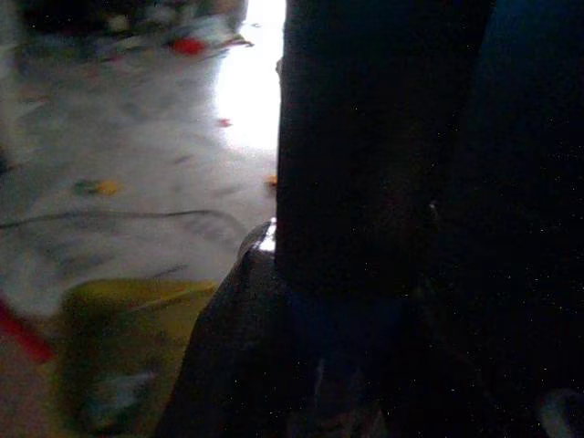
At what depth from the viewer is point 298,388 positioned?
2.66 inches

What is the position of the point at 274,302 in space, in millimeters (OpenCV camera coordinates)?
(-3, 15, 63)

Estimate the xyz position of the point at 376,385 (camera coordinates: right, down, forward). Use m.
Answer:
(0.016, 0.032, 0.069)

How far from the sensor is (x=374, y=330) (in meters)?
0.063

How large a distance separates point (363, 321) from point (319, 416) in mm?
24

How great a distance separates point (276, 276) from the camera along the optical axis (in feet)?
0.216

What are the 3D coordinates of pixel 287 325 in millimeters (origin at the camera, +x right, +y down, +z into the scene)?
(-1, 19, 63)

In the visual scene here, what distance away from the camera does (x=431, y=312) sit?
63 mm

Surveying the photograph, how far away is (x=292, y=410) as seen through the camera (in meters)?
0.069

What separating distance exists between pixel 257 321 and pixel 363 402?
0.029 metres

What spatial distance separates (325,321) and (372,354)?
11 millimetres

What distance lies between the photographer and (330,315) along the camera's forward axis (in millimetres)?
62

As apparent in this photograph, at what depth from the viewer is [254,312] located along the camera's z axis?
6.1 centimetres

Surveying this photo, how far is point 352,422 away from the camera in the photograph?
7.3cm

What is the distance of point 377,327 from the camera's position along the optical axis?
0.063 meters
